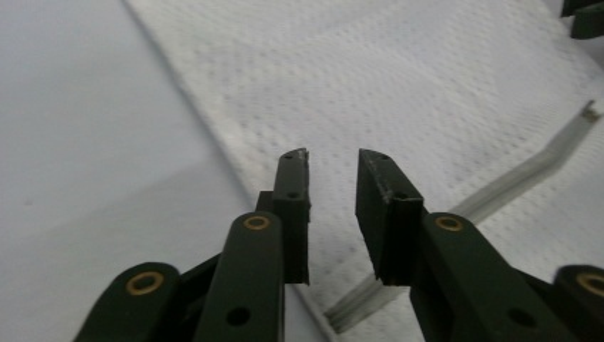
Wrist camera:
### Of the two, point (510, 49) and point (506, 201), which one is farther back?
point (510, 49)

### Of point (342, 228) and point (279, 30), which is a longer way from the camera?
point (279, 30)

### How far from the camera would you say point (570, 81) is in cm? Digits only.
22.0

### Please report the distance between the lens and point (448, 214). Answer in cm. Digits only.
7.4

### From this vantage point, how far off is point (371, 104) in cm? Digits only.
16.2

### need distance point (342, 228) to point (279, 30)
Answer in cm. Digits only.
11.7

